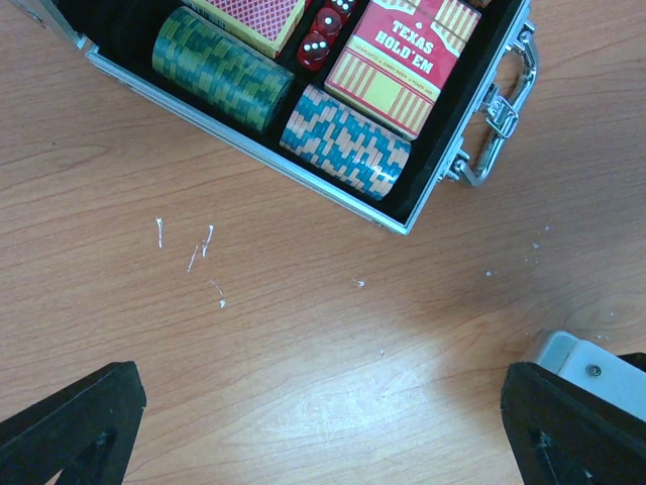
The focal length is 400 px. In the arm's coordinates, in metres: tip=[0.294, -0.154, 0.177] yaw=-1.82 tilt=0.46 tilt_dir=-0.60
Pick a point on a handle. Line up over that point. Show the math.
Handle: at (501, 111)
Going straight down, the gripper lands at: (280, 295)
Gap right in the image ≈ 0.144 m
Gap up in the image ≈ 0.121 m
Image right, in the arm's axes = (cos(yaw), sin(yaw)) = (cos(-1.82), sin(-1.82)) = (-0.247, -0.969)
Image up, in the arm's axes = (-sin(yaw), cos(yaw)) = (0.969, -0.247)
Move = gap right · image right + gap up · image up = 0.144 · (-0.247, -0.969) + 0.121 · (0.969, -0.247) = (0.082, -0.169) m
Goal = tip + move = (0.294, -0.154) + (0.082, -0.169) = (0.376, -0.323) m
Length of the move = √(0.082² + (-0.169)²) = 0.188 m
Lined up to begin with (within 0.02 m)? 0.188 ≥ 0.02, so no
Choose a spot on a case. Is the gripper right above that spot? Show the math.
Case: at (115, 30)
Going straight down, the gripper lands at: (280, 295)
Gap right in the image ≈ -0.089 m
Gap up in the image ≈ 0.146 m
Image right, in the arm's axes = (cos(yaw), sin(yaw)) = (cos(-1.82), sin(-1.82)) = (-0.247, -0.969)
Image up, in the arm's axes = (-sin(yaw), cos(yaw)) = (0.969, -0.247)
Move = gap right · image right + gap up · image up = -0.089 · (-0.247, -0.969) + 0.146 · (0.969, -0.247) = (0.163, 0.050) m
Goal = tip + move = (0.294, -0.154) + (0.163, 0.050) = (0.457, -0.104) m
Length of the move = √(0.163² + 0.050²) = 0.170 m
Lined up (within 0.02 m)? 0.170 ≥ 0.02, so no
